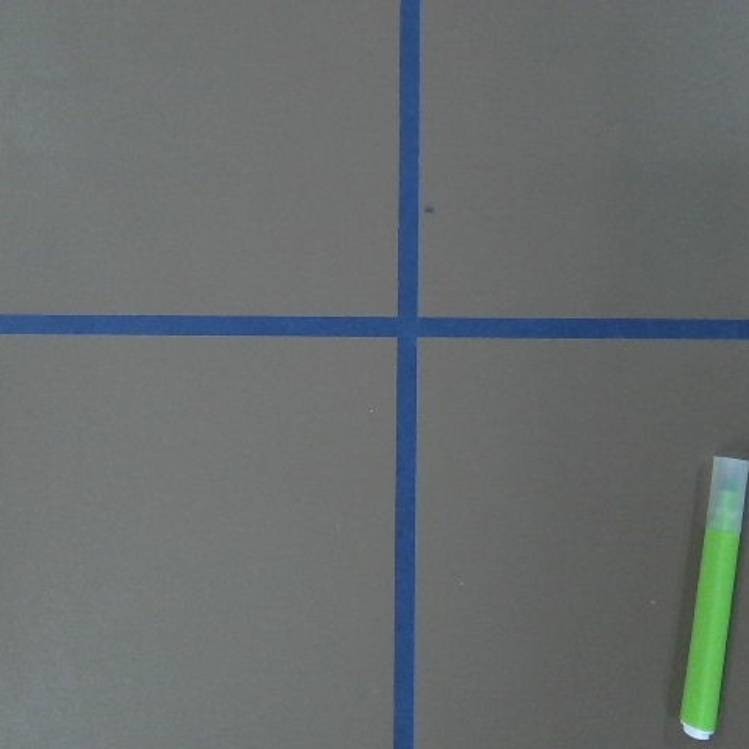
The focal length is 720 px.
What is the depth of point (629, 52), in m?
0.364
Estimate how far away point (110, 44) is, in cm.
37.1
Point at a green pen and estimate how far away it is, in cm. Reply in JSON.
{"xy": [710, 603], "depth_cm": 35.5}
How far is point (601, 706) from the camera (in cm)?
35.9
